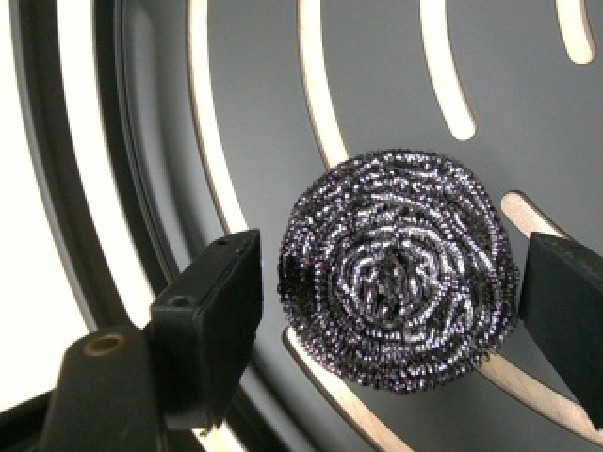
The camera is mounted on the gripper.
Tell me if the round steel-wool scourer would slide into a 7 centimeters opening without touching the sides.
Yes
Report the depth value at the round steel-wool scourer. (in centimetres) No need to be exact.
8
